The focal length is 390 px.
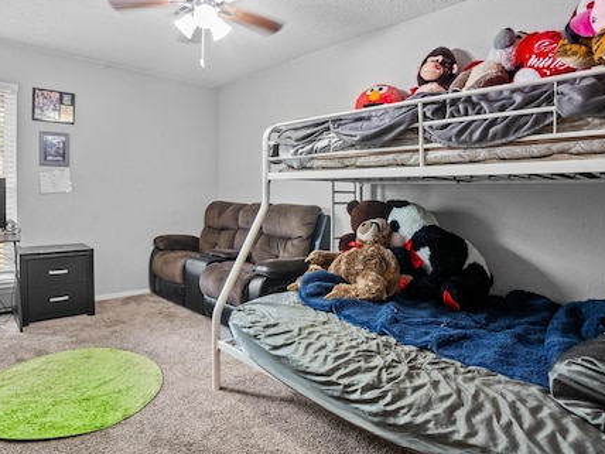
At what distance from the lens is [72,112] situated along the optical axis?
3.49 m

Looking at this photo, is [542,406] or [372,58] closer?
[542,406]

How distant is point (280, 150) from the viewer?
2.31 meters

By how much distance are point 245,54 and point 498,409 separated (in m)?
3.32

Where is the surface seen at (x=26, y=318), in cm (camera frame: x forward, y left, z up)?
(295, 220, -72)

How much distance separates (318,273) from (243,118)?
2.62 metres

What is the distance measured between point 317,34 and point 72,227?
2854mm

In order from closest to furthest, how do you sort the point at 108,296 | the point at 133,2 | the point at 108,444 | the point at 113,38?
1. the point at 108,444
2. the point at 133,2
3. the point at 113,38
4. the point at 108,296

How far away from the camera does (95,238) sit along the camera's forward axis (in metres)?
3.76

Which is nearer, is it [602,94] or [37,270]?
[602,94]

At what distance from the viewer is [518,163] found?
57.8 inches

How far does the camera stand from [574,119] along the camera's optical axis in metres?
1.39

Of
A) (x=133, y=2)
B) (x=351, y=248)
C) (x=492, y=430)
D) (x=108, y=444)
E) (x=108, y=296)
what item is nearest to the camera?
(x=492, y=430)

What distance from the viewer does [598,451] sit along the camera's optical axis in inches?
43.4

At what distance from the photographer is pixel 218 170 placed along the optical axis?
4.70 metres

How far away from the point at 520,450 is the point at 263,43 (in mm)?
3185

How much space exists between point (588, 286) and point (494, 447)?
1622 mm

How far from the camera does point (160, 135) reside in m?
4.17

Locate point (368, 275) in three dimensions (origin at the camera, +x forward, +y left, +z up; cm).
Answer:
(224, -34, -25)

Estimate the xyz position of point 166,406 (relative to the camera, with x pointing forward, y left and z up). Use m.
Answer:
(1.97, 0.69, -0.89)

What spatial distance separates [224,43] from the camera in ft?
10.6

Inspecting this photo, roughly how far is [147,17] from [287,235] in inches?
79.7

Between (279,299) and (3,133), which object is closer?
(279,299)
